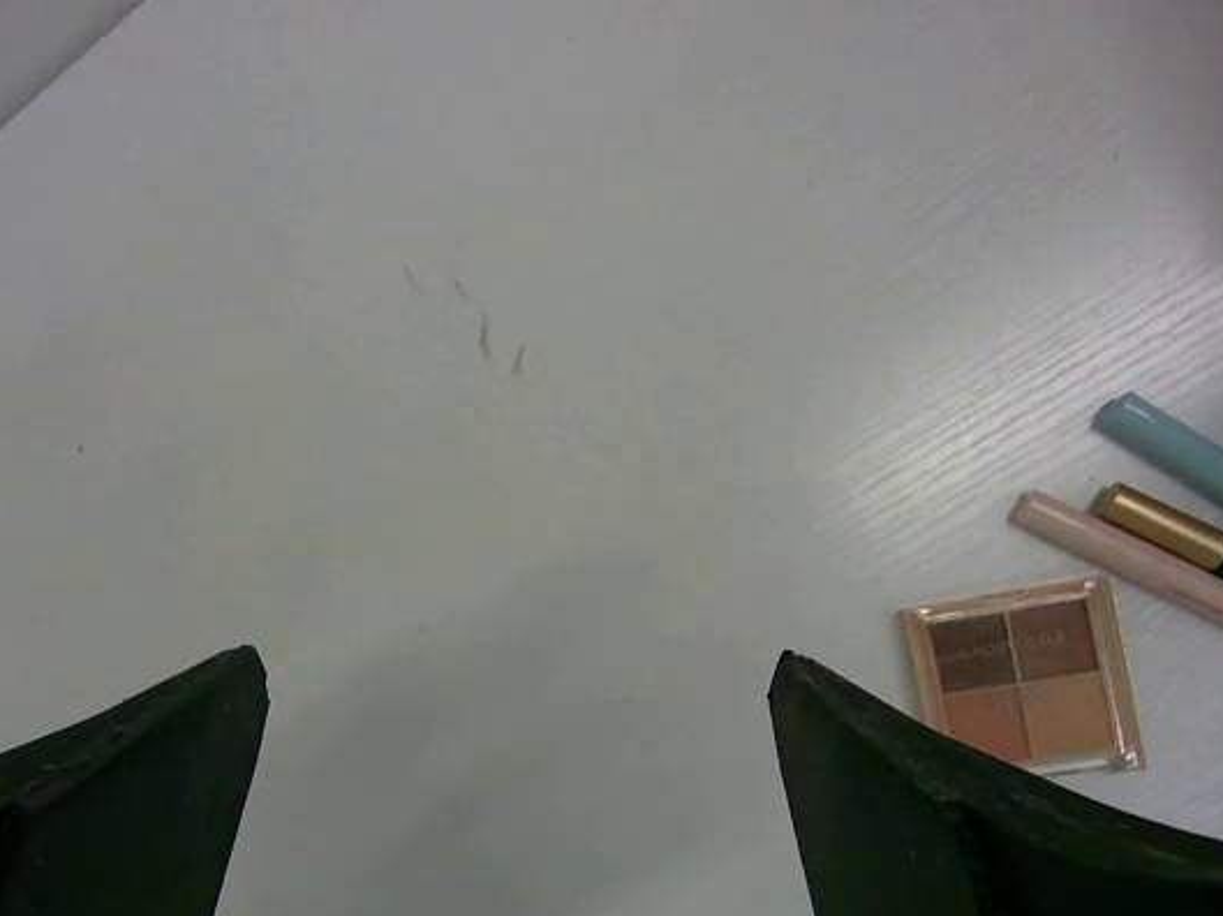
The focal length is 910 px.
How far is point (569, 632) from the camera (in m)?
0.356
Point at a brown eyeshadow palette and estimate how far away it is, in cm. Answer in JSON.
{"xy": [1023, 671], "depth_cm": 31.6}
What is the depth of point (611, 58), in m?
0.348
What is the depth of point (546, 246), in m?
0.355
